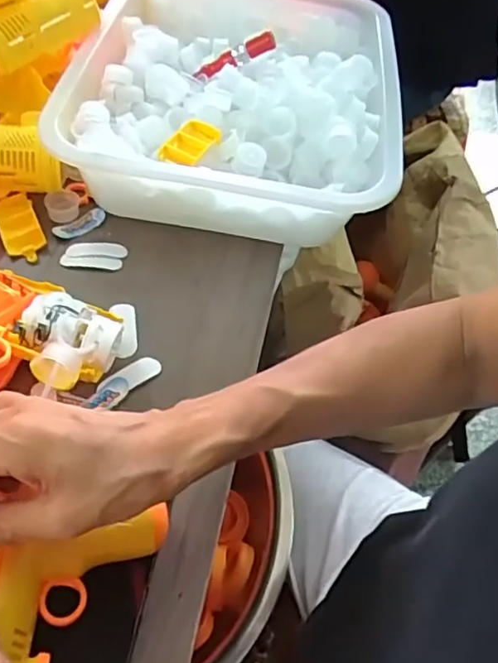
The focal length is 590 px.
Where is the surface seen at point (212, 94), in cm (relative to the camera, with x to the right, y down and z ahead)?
(-3.4, -22.2, 54.0)

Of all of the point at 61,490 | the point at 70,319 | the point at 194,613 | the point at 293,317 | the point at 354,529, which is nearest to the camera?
the point at 61,490

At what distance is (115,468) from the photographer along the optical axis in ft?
0.916

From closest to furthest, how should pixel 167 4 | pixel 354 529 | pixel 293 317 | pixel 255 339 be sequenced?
pixel 255 339, pixel 354 529, pixel 167 4, pixel 293 317

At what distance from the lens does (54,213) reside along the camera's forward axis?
51.2 centimetres

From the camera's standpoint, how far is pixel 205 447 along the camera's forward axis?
11.68 inches

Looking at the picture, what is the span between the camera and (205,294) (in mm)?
494

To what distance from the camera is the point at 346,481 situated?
57.6cm

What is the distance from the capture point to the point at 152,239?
0.519 meters

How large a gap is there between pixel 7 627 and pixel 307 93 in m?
0.469

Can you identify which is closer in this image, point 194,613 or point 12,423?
point 12,423

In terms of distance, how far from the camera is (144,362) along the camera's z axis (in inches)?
17.22

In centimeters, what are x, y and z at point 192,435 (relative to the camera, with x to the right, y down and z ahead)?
(-2.8, 5.2, 29.8)

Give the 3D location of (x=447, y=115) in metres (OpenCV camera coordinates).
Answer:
(0.383, -0.419, 1.134)

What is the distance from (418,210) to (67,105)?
637 mm

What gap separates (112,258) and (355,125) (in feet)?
0.788

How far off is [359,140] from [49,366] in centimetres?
32.4

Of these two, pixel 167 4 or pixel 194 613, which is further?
pixel 167 4

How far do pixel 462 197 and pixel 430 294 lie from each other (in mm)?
160

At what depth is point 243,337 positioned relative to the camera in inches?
18.58

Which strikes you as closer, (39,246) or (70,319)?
(70,319)

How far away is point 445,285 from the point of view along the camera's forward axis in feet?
2.336

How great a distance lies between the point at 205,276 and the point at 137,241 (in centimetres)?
6.9
